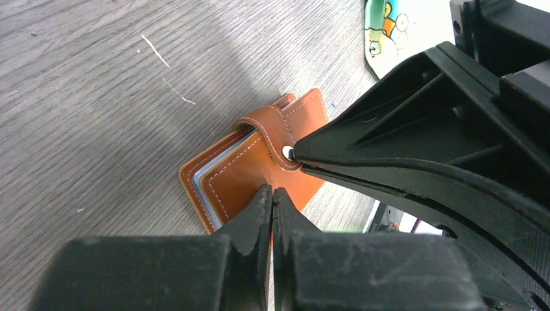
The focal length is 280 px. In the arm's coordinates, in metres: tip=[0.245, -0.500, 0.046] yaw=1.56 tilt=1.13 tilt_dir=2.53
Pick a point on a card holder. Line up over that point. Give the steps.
Card holder: pixel (243, 163)
Going straight down, the gripper lands at: (270, 190)
Error right in the image ≈ -0.013 m
Error up in the image ≈ 0.015 m
Image right, in the arm's axes = (cos(yaw), sin(yaw)) = (cos(1.56), sin(1.56)) = (0.011, 1.000)
Image up, in the arm's axes = (-sin(yaw), cos(yaw)) = (-1.000, 0.011)
Move = error right × image right + error up × image up = -0.013 × (0.011, 1.000) + 0.015 × (-1.000, 0.011) = (-0.015, -0.013) m
Goal = tip + move = (0.245, -0.500) + (-0.015, -0.013) = (0.230, -0.513) m
Distance to move = √((-0.015)² + (-0.013)²) = 0.01985 m
Lined up before moving (within 0.02 m)? 0.01985 < 0.02, so yes
